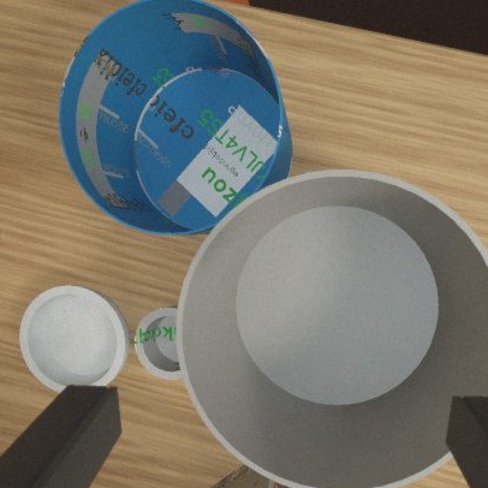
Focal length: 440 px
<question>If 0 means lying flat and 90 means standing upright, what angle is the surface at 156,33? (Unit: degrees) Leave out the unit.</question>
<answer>88</answer>
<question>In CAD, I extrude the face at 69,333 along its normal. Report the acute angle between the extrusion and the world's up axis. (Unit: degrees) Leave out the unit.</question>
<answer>0</answer>
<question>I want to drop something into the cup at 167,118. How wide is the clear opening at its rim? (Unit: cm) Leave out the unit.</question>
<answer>9.4</answer>
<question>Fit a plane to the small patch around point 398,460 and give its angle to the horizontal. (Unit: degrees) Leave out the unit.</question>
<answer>89</answer>
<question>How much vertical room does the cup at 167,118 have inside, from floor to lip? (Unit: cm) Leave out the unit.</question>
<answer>6.9</answer>
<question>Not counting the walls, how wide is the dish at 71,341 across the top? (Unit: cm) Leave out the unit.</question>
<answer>5.5</answer>
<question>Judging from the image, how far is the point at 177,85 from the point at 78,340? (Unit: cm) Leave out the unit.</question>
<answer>16.2</answer>
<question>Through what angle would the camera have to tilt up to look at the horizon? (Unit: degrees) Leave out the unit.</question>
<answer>79</answer>
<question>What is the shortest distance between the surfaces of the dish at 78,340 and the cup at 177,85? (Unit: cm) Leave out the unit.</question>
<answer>5.6</answer>
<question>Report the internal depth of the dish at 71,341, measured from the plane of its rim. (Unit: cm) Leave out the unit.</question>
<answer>1.3</answer>
